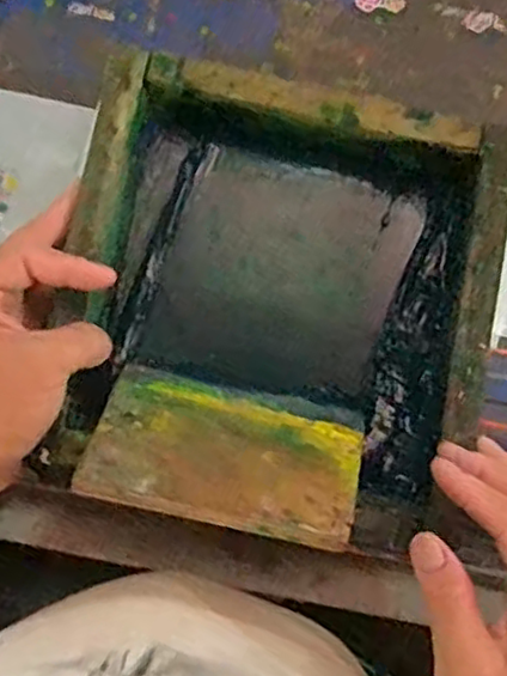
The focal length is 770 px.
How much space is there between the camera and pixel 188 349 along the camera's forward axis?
48.9 centimetres

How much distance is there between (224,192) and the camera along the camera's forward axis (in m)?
0.496

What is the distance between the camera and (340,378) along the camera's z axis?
0.480 meters

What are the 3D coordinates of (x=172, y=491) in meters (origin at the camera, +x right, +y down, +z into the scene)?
(-0.041, 0.078, 0.398)

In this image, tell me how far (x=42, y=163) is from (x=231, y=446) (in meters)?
0.226

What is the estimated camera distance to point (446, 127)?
1.510 feet

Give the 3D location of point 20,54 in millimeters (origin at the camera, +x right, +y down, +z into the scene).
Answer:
(-156, -191, 526)

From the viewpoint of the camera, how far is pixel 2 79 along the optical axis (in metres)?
0.520

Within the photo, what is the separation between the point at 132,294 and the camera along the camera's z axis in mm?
488

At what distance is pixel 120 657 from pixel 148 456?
0.099 metres

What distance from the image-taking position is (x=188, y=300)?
1.616 feet

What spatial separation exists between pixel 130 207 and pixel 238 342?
0.358 feet

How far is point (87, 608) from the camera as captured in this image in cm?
39.2

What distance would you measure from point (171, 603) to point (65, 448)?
105 mm

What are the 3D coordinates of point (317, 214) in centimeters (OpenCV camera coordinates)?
(4.2, -8.0, 49.8)

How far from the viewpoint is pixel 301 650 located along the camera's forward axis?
401mm

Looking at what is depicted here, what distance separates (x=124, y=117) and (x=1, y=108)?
0.103 meters
